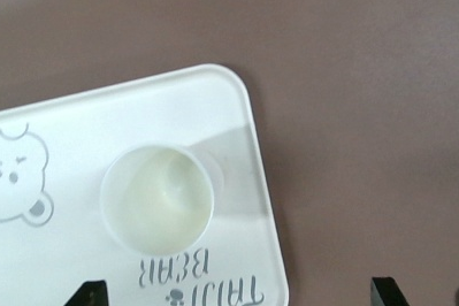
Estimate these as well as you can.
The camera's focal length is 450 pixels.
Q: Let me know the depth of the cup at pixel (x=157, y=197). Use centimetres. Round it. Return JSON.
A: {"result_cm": 37}
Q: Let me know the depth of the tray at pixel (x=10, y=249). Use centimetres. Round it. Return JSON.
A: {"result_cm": 39}
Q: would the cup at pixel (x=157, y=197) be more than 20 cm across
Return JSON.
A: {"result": false}
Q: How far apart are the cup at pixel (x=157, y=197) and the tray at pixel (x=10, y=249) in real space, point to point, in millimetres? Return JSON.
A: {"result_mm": 144}
